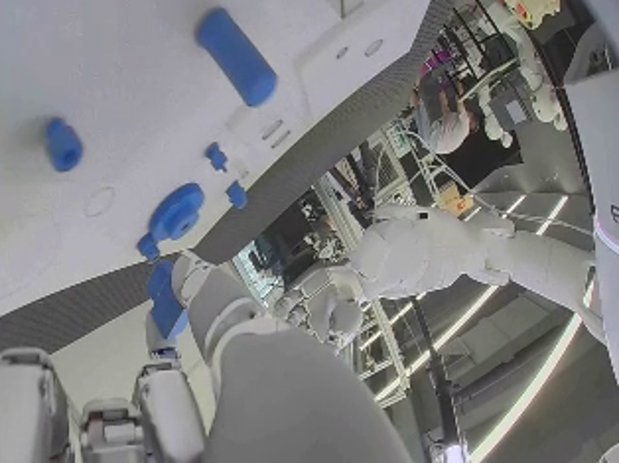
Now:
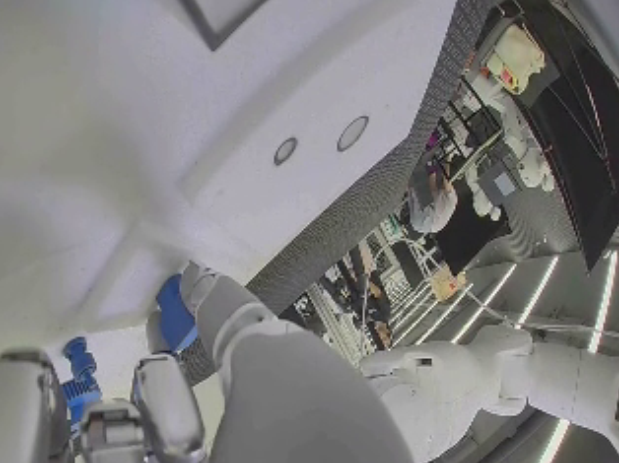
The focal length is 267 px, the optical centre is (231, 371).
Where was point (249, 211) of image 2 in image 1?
[313, 84]
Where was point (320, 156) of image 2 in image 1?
[353, 58]
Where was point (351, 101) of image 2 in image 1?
[373, 31]
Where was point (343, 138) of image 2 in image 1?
[367, 50]
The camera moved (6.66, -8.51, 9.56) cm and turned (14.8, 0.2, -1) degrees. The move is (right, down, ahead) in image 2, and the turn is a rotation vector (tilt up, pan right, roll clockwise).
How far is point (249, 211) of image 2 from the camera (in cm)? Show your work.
Same point in image 1: (313, 84)
Lens distortion: too large to triangulate
Depth ≈ 13.2 cm
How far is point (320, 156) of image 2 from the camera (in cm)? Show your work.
Same point in image 1: (353, 58)
Lens distortion: too large to triangulate
Depth ≈ 12.3 cm
